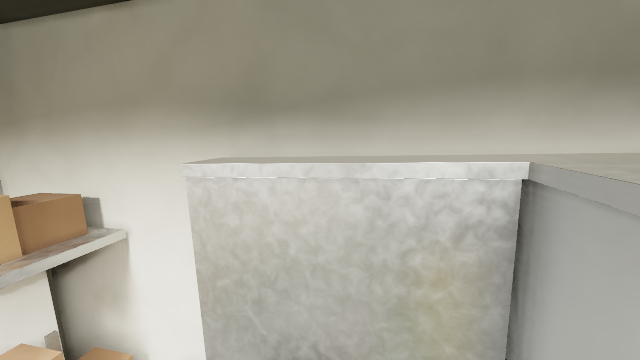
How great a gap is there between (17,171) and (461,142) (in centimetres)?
249.4

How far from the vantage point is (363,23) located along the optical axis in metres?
1.070

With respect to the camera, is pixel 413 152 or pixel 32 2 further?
pixel 32 2

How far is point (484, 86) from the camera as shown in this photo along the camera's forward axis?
3.311ft

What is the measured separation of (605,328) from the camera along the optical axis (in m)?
0.499

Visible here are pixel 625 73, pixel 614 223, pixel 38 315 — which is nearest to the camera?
pixel 614 223

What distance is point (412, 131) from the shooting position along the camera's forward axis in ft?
3.591

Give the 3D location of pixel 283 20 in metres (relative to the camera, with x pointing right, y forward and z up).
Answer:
(-0.154, 1.140, 0.672)

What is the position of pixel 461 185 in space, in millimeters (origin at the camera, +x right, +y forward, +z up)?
(422, 807, -16)

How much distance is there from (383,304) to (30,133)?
2.144 metres

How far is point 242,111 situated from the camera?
1252 mm

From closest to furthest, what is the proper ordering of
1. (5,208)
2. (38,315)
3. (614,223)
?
(614,223) < (5,208) < (38,315)

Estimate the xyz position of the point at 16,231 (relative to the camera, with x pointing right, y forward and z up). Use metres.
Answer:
(-1.312, 1.169, -0.223)

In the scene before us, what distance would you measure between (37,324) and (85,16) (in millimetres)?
1583

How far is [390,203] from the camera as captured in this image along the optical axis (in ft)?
2.838

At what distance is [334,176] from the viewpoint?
0.883m

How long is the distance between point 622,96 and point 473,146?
0.476 m

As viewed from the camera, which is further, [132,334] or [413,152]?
[132,334]

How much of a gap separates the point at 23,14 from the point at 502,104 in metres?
2.316

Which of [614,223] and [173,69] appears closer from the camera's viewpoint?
[614,223]

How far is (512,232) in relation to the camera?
2.610ft

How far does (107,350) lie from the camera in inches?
62.56

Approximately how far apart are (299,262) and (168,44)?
1181 mm
